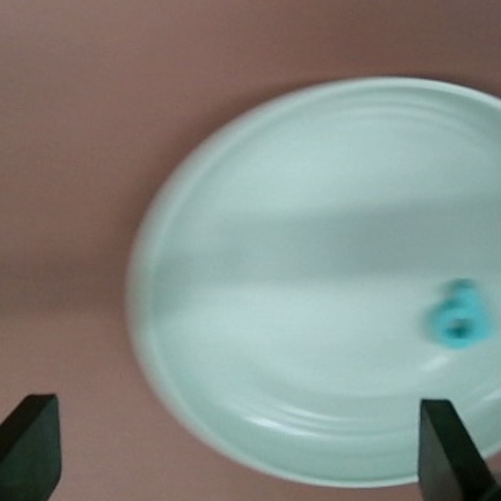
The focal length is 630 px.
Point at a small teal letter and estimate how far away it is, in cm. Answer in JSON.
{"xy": [459, 314], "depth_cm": 28.1}
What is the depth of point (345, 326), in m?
0.287
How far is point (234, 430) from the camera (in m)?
0.293
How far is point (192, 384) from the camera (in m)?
0.283
